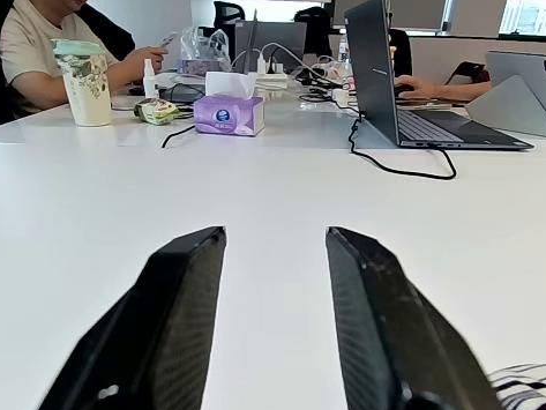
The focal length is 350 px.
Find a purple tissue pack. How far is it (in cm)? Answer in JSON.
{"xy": [221, 114], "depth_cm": 67.3}
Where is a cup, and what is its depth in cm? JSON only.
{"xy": [82, 62], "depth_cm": 63.2}
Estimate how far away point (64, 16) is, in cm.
104.5
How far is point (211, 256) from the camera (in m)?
0.085
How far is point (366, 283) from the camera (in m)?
0.067
